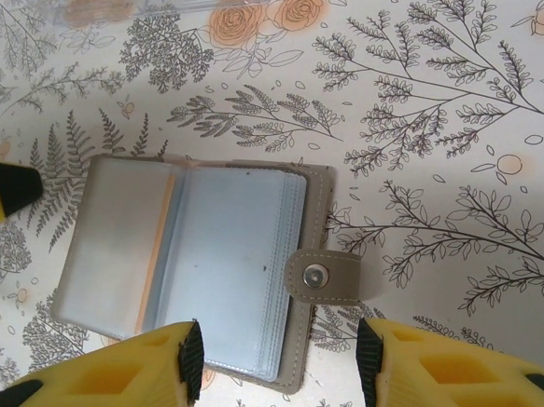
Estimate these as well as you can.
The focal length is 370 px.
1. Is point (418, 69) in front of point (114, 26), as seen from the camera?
Yes.
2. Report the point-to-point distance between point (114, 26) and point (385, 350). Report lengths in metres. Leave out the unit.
0.288
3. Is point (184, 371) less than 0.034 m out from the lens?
No.
